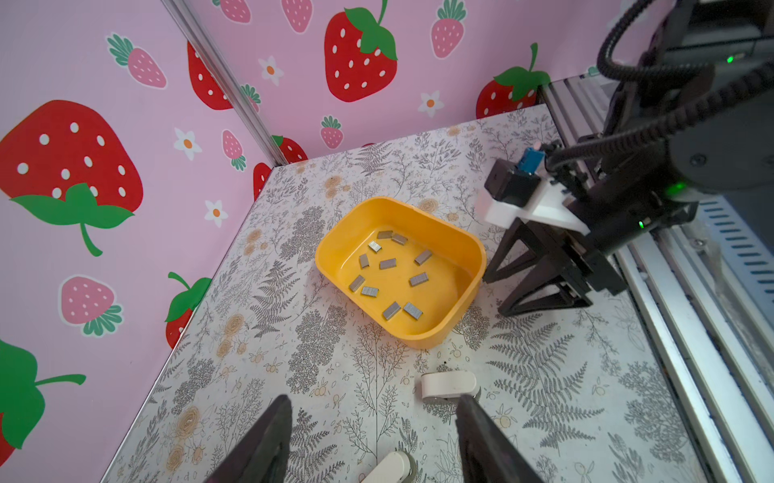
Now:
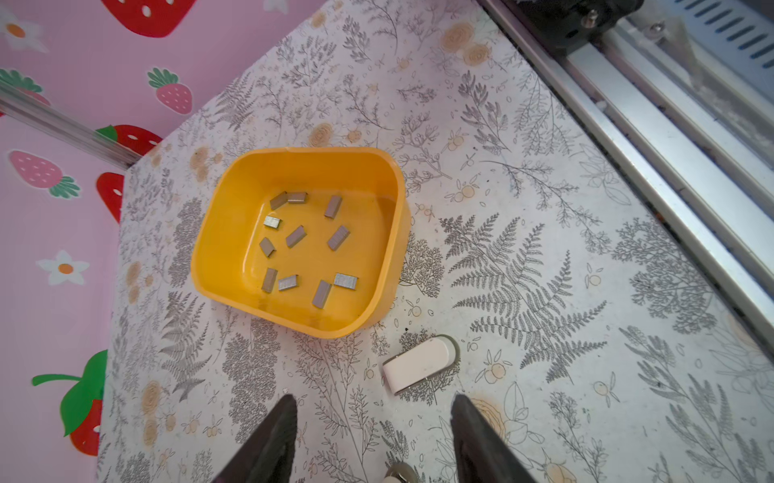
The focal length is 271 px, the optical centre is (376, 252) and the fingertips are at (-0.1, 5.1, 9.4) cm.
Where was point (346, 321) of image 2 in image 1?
[404, 335]
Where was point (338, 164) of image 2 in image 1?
[440, 231]
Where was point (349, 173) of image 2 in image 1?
[445, 241]
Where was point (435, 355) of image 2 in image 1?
[466, 381]
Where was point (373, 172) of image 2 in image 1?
[463, 248]
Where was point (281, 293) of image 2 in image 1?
[361, 296]
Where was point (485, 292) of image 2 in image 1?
[514, 363]
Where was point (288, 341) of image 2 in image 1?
[352, 331]
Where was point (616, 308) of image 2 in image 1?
[610, 418]
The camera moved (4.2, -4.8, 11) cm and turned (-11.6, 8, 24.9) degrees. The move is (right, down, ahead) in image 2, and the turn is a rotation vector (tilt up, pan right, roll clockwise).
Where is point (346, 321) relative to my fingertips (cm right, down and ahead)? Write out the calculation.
In image 1: (404, 335)
Lens distortion: small
Without the rotation = (404, 335) rotated by (11.6, -8, -24.9) degrees = (386, 268)
Parallax in y = 268 - 321 = -53 px
Pixels from centre = 268 - 252 = 16 px
Depth = (focal length * move down - pixels from centre * move ahead) / parallax = (271 * (-4.8) - 16 * 11) / (-53) = (-1300.8 - 176) / (-53) = -1476.8 / (-53) = 27.9 cm
Right of the camera ≈ -3.0 cm
Down from the camera ≈ 6.6 cm
Offset = (right, down, depth) - fingertips = (-3.0, 6.6, 27.9) - (-0.1, 5.1, 9.4) = (-2.9, 1.5, 18.5) cm
Between the fingers? no
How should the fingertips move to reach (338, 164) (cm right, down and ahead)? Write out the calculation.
In image 1: (440, 231)
Lens distortion: small
Without the rotation = (440, 231) rotated by (11.6, -8, -24.9) degrees = (377, 159)
Parallax in x = 377 - 338 = 39 px
Pixels from centre = 377 - 376 = 1 px
Depth = (focal length * move right - pixels from centre * move ahead) / parallax = (271 * 4.2 - 1 * 11) / 39 = (1138.2 - 11) / 39 = 1127.2 / 39 = 28.9 cm
Right of the camera ≈ -4.1 cm
Down from the camera ≈ -8.9 cm
Offset = (right, down, depth) - fingertips = (-4.1, -8.9, 28.9) - (-0.1, 5.1, 9.4) = (-4.0, -14.0, 19.5) cm
Between the fingers? no
